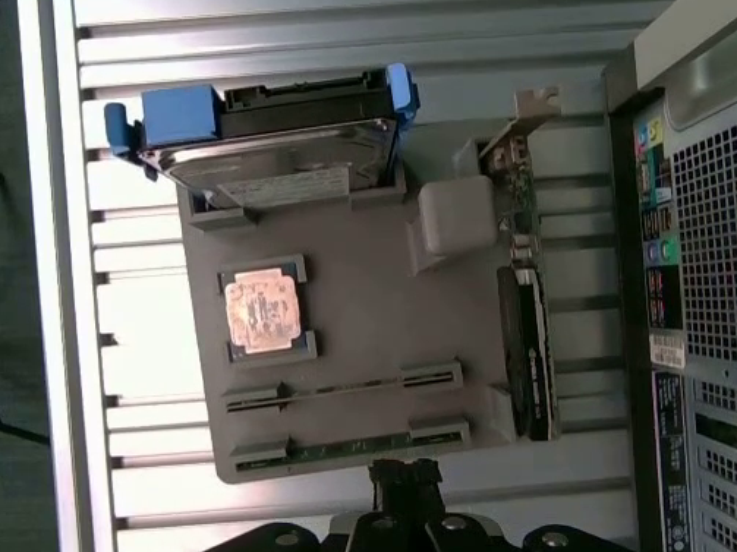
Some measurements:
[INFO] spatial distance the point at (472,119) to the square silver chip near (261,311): 182 millimetres
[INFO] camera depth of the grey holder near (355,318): 362 millimetres
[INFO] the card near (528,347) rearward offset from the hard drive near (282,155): 53 millimetres
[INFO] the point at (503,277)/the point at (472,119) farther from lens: The point at (472,119)
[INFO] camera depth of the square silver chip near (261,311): 349 millimetres
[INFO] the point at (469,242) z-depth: 230 millimetres
